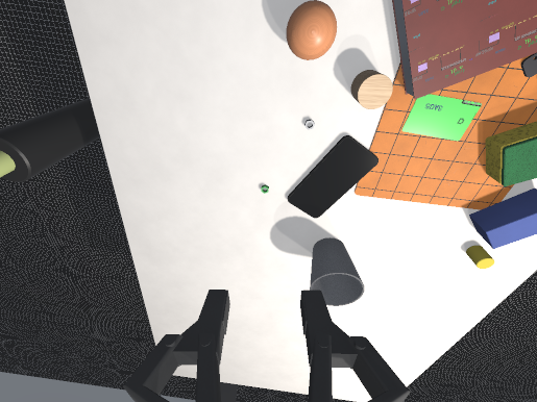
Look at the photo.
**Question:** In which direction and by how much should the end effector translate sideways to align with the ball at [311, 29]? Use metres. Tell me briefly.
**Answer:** Estimate: 0.045 metres right.

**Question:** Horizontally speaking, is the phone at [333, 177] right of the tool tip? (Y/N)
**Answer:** Y

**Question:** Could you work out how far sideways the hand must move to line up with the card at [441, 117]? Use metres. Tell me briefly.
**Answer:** About 0.244 metres right, I think.

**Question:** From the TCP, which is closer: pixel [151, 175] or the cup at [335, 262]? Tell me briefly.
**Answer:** Nearer: the cup at [335, 262]

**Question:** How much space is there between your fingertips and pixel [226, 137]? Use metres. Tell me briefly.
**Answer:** About 0.307 metres straight-line.

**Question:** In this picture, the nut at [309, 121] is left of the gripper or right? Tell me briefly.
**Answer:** Hmm, right.

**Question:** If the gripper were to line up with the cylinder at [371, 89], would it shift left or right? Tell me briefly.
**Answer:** Confirmed: right.

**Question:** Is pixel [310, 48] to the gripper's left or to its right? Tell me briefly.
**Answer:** Pixel [310, 48]? right.

